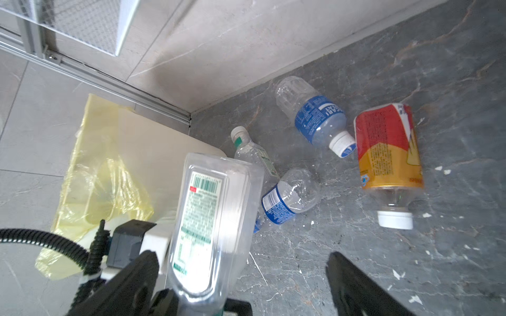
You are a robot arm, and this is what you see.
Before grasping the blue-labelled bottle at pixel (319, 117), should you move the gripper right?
Yes.

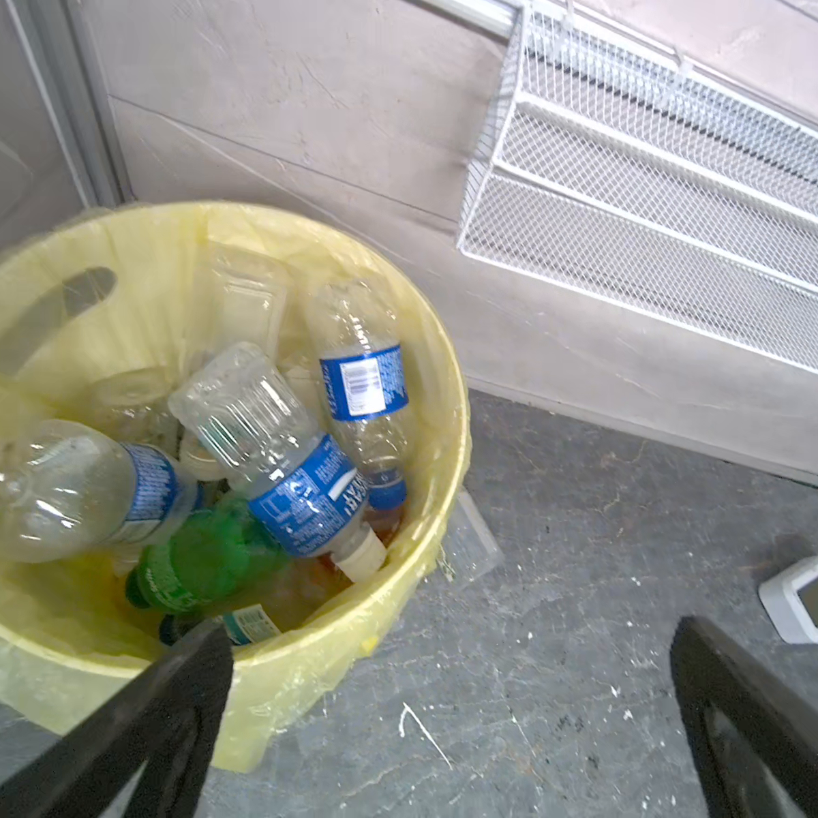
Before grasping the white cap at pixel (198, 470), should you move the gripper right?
No.

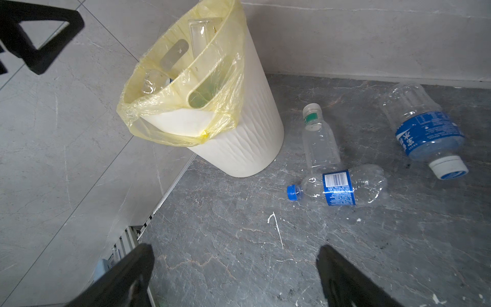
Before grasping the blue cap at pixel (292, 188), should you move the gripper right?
Yes.

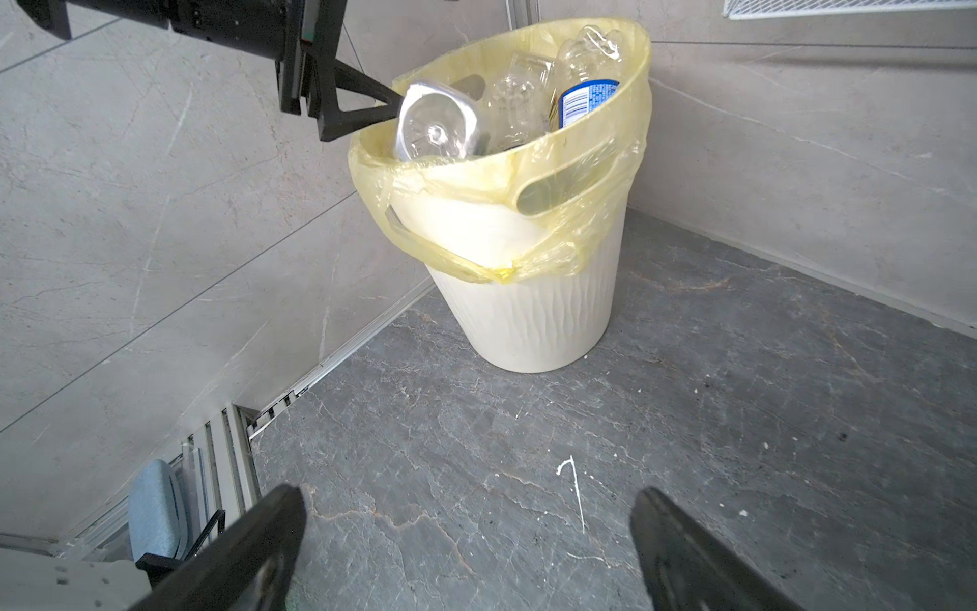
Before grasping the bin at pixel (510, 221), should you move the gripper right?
Yes.

